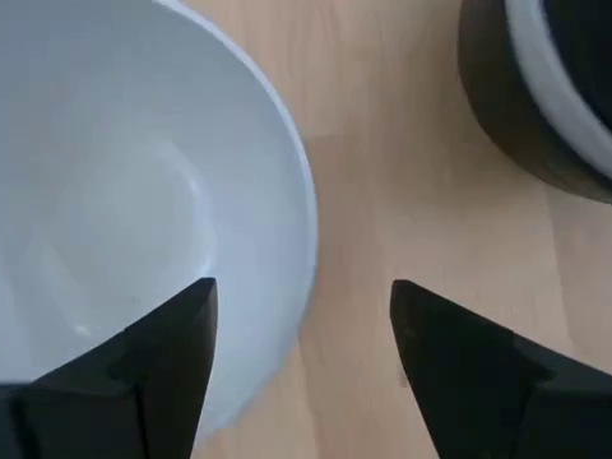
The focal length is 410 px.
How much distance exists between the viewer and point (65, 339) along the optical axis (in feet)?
0.60

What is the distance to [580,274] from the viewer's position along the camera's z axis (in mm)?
242

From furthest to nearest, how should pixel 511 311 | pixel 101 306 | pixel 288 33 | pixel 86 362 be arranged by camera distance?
pixel 511 311
pixel 288 33
pixel 101 306
pixel 86 362

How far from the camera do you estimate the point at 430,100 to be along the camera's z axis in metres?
0.22

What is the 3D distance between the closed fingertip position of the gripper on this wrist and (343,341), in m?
0.11

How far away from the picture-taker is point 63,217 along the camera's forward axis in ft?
0.61

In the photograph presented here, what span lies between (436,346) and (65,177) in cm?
17.9

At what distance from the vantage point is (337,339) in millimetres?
212

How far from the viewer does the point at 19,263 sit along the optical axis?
0.18 m

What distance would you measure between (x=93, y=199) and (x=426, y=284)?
17.4 centimetres

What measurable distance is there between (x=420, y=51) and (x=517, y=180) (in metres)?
0.09

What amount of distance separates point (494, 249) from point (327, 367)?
11.1 centimetres

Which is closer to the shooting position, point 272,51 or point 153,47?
point 153,47

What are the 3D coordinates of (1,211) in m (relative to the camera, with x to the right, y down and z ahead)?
(-0.138, -0.008, 0.174)

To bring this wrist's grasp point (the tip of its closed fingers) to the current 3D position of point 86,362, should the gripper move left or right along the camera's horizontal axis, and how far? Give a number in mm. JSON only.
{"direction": "left", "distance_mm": 35}

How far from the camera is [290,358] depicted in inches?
8.15

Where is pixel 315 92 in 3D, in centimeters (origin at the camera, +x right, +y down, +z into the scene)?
(0.4, -7.1, 21.2)

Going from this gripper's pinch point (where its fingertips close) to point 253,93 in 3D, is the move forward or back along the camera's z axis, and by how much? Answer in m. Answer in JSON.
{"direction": "forward", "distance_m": 0.039}

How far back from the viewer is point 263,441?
0.668ft

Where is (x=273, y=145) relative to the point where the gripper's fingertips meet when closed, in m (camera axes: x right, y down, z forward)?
(-0.014, -0.049, 0.045)

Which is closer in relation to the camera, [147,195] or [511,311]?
[147,195]

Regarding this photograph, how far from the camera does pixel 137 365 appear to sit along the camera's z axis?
5.9cm

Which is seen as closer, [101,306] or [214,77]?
[214,77]

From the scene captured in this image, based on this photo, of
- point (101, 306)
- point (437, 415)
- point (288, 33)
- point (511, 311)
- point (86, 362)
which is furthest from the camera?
point (511, 311)

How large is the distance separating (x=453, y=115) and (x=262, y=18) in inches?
4.47

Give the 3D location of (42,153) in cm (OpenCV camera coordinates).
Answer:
(-12.0, -3.5, 17.7)

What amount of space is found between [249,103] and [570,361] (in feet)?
0.42
